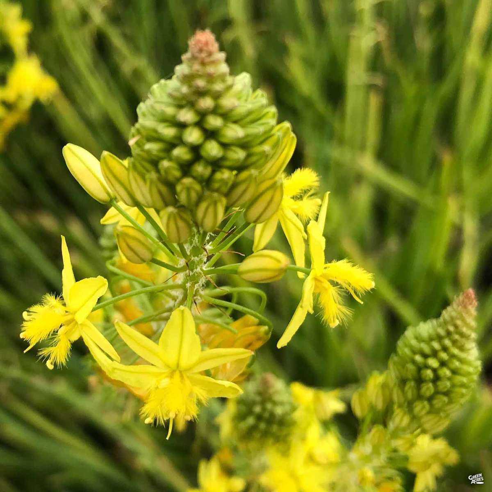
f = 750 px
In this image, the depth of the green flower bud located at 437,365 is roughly 99 mm.
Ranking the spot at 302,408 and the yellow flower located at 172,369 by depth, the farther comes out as the spot at 302,408.
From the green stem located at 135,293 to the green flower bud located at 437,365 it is 41 mm.
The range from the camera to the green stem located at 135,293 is 91 mm.
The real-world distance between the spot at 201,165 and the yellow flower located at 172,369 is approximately 25 mm.
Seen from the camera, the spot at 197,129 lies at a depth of 86 mm.
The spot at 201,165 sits 86 mm from the camera.
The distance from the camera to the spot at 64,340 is 91 mm.
